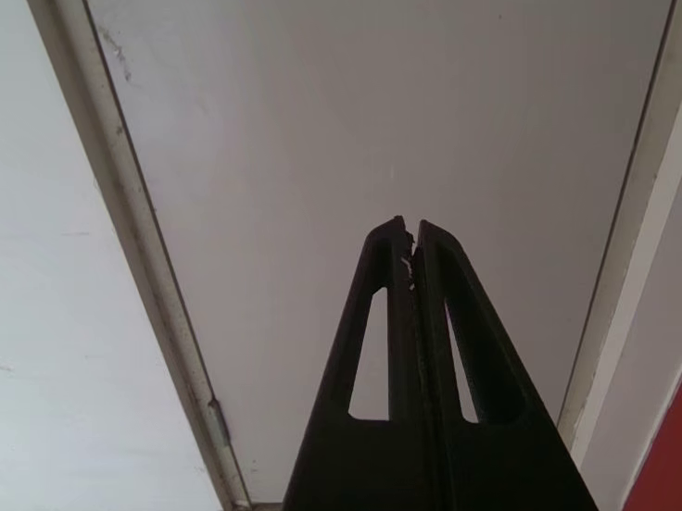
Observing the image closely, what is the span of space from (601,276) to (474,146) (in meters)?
0.244

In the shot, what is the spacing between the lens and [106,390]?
811 mm

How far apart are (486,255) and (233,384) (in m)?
0.396

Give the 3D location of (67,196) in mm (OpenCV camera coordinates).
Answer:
(-274, -60, 618)

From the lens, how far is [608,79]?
0.550 m

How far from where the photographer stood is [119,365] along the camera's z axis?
778mm

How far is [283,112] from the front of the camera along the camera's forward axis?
582 mm

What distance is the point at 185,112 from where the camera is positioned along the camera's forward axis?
584mm

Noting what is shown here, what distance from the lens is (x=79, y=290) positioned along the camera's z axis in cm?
69.8

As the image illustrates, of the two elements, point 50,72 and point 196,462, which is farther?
point 196,462

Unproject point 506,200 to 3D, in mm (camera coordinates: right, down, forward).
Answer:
(179, -59, 637)

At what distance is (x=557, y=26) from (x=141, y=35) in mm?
366

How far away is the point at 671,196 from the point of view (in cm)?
59.3

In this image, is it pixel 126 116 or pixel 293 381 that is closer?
pixel 126 116

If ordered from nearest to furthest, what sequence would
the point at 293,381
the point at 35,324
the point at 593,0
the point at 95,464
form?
the point at 593,0 → the point at 35,324 → the point at 293,381 → the point at 95,464

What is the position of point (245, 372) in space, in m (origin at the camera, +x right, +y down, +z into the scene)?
(-0.127, 0.159, 0.824)

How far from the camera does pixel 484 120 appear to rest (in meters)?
0.580

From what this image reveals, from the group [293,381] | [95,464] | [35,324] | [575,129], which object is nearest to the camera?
[575,129]

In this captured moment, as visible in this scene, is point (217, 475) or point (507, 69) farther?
point (217, 475)

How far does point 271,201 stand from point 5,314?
0.359 meters

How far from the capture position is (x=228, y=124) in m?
0.591

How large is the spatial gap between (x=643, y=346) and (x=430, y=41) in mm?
463

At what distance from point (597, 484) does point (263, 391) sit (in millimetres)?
548
